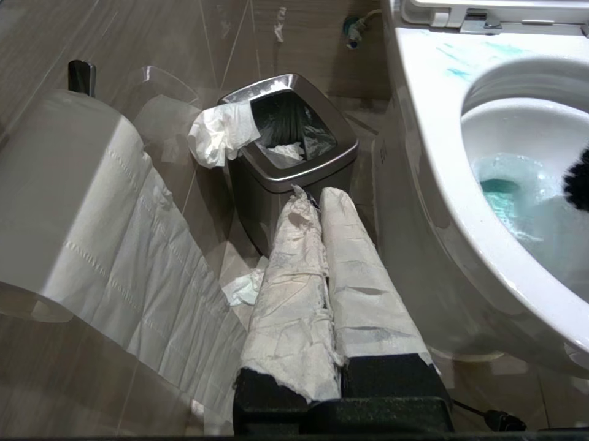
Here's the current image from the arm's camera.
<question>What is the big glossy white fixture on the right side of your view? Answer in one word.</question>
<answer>Toilet</answer>
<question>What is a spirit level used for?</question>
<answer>A spirit level is used to check whether a surface is perfectly horizontal or vertical.</answer>
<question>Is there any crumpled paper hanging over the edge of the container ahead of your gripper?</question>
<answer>Yes, a crumpled white piece of paper hangs over its edge.</answer>
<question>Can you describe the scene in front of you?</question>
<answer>You are in a bathroom with brown tiled surfaces, and your two gripper fingers, wrapped in a pale, wrinkled covering, point toward a bin with a dark liner. A white toilet with blue-green liquid in its bowl is on the right, and a roll of toilet paper hangs on the left. Some crumpled white paper is on the rim of the bin, and more lies on the floor.</answer>
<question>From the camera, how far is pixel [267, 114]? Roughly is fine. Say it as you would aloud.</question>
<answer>seventy-two centimetres</answer>
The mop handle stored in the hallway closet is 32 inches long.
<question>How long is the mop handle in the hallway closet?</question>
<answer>The mop handle is 32 inches long.</answer>
